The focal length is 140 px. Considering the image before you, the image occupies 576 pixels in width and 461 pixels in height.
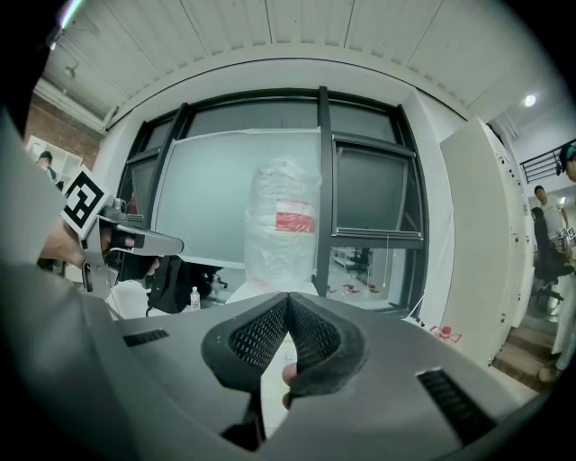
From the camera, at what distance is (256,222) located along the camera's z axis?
43.4 cm

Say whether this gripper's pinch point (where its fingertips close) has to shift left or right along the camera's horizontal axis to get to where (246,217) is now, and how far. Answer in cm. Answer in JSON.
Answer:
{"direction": "left", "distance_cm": 15.1}

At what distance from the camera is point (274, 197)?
1.370ft

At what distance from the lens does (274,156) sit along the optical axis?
1.14m

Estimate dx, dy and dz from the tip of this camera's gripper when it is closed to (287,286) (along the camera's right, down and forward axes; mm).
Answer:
(4, 131, 287)

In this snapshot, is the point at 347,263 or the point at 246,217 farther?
the point at 347,263

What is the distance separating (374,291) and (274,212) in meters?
1.42

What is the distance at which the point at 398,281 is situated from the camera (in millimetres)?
1093

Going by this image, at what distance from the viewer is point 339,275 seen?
1.25m

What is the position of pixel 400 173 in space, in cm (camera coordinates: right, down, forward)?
(112.7, -53.4, 108.8)

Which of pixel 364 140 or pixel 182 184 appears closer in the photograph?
pixel 364 140

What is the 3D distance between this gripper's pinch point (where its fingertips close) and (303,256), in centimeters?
32.3

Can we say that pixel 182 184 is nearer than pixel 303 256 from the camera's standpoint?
No

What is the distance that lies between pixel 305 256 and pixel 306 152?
1.03 metres

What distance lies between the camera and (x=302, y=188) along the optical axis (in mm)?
414

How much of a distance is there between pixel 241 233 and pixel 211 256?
355mm

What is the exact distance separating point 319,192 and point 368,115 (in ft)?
5.33

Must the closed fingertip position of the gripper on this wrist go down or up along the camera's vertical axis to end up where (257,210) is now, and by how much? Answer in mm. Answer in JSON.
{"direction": "up", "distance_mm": 106}

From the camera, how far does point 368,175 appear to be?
1108 millimetres

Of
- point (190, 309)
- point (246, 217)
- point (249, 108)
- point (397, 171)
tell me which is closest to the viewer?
point (246, 217)

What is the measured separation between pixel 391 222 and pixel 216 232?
159.8cm

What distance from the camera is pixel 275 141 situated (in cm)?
114.8

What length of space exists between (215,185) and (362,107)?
188.8 cm

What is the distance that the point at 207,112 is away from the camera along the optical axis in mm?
1344

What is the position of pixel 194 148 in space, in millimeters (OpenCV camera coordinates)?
(-1036, -866, 1207)

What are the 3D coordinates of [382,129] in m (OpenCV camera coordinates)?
(1.080, -1.126, 1.191)

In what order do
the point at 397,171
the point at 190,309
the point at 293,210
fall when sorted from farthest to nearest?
1. the point at 397,171
2. the point at 190,309
3. the point at 293,210
